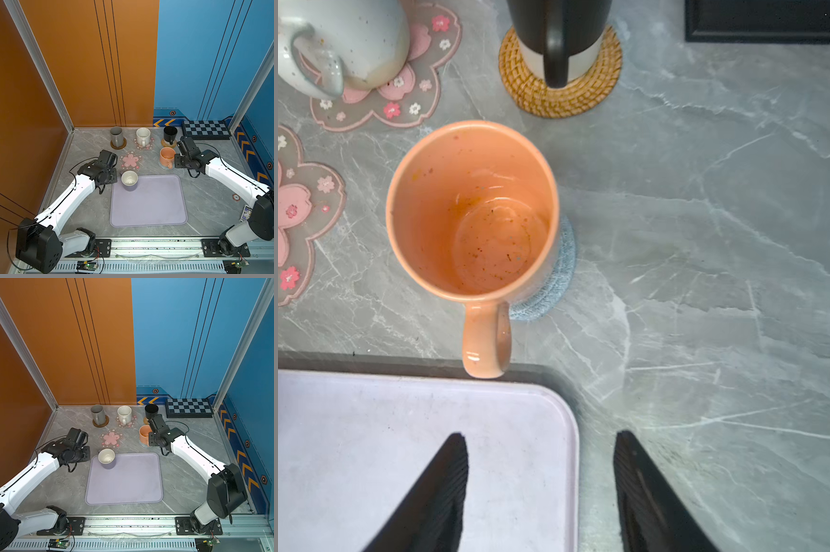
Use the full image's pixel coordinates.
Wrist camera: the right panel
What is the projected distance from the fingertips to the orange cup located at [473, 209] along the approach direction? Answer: approx. 18.2 cm
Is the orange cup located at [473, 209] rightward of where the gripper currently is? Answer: no
